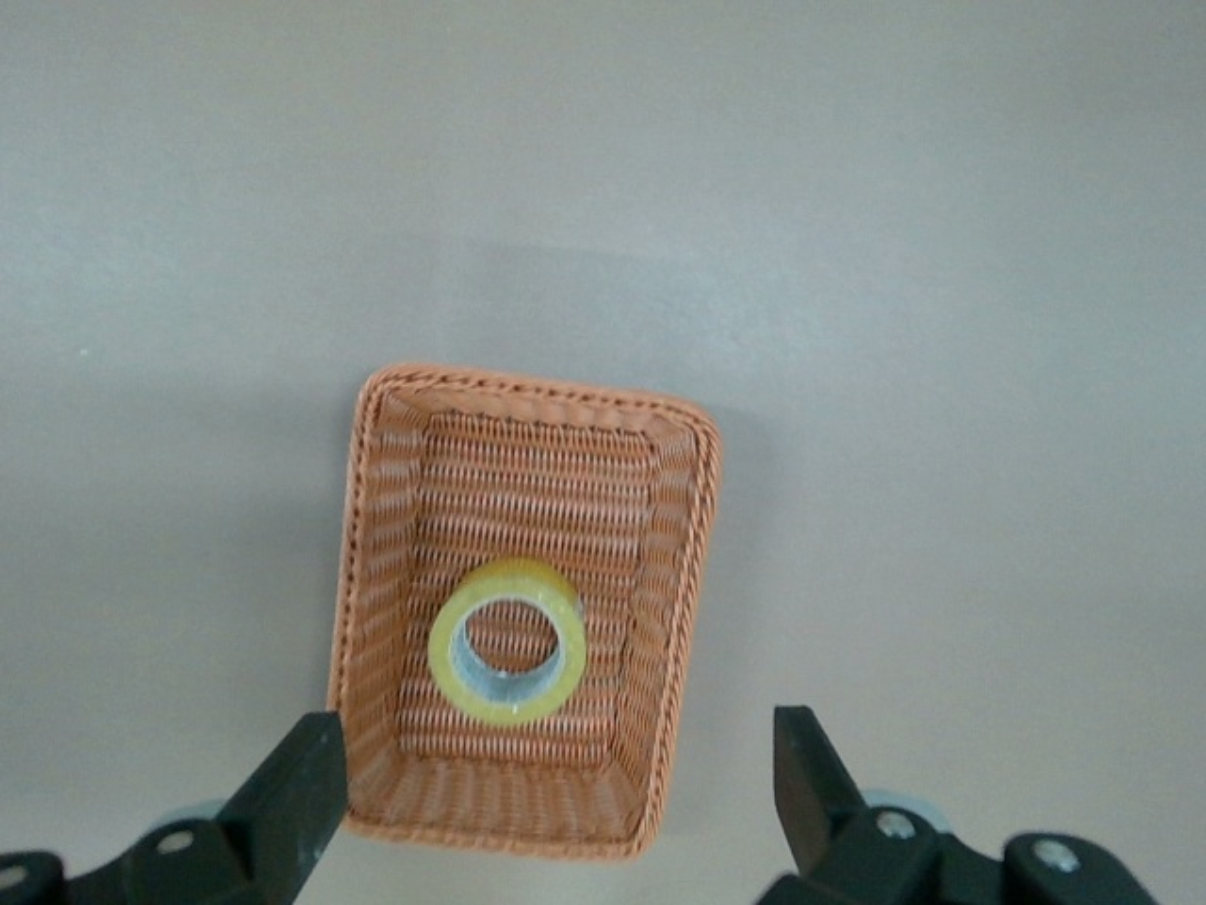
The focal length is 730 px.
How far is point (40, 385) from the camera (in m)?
0.522
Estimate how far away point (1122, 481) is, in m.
0.547
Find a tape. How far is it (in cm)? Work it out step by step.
Position in the image: (496, 696)
Opposite edges: (506, 559), (506, 724)
Apparent size = 724 − 559 = 165 px
Actual size ≈ 12.2 cm
Depth = focal length × actual size / apparent size = 730 × 12.2 / 165 = 54.0 cm
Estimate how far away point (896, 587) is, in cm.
55.6
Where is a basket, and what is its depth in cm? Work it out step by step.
Position in the image: (475, 466)
Opposite edges: (495, 849), (543, 382)
Apparent size = √((543 − 495)² + (849 − 382)²) = 469 px
Actual size ≈ 33.8 cm
Depth = focal length × actual size / apparent size = 730 × 33.8 / 469 = 52.6 cm
